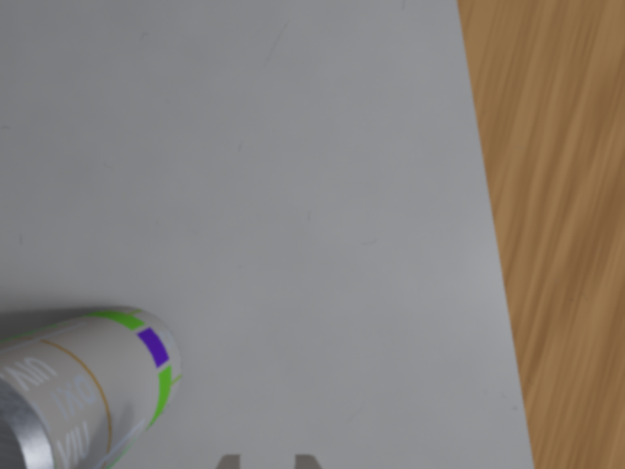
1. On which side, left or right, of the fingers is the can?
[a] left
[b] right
a
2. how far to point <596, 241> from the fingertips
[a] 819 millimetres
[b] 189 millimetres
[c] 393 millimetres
b
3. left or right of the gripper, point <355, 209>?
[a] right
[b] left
a
